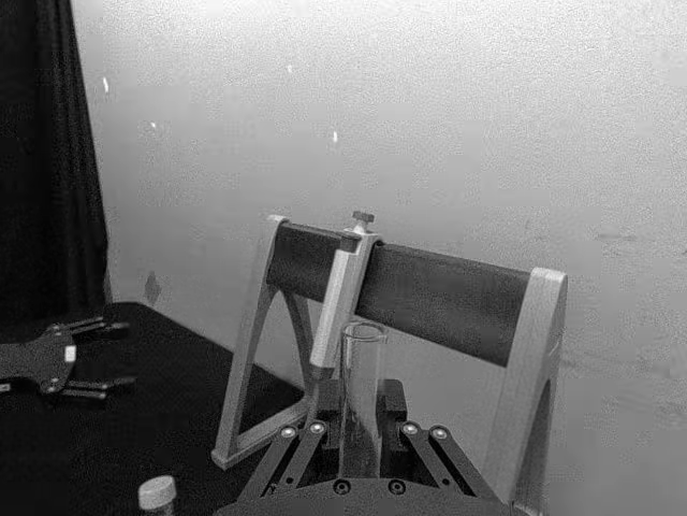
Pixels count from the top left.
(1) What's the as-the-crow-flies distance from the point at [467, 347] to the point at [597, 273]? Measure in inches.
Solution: 5.8
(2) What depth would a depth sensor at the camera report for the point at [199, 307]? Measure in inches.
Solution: 30.9
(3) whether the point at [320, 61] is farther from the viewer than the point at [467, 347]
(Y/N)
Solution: Y
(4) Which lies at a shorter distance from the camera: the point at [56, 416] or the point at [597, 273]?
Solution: point at [597, 273]
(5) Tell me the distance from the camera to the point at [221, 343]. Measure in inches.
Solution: 29.6
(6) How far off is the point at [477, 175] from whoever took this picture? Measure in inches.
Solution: 16.3
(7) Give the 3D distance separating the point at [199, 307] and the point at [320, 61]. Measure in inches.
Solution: 19.3
